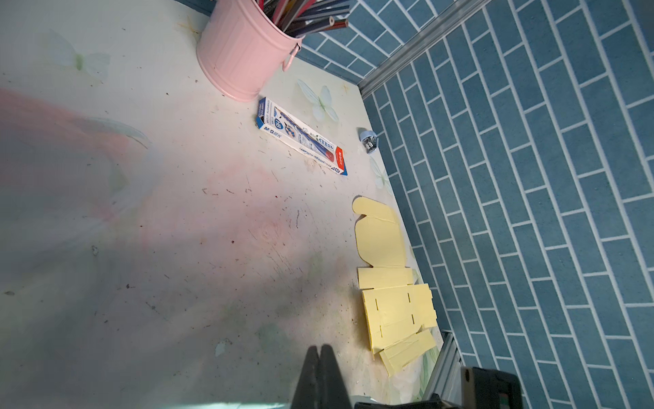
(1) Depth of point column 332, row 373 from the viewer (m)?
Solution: 0.076 m
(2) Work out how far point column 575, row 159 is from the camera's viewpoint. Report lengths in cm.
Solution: 46.8 cm
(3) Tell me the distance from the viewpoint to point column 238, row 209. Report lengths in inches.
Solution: 11.5 in
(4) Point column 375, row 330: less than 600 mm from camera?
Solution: yes
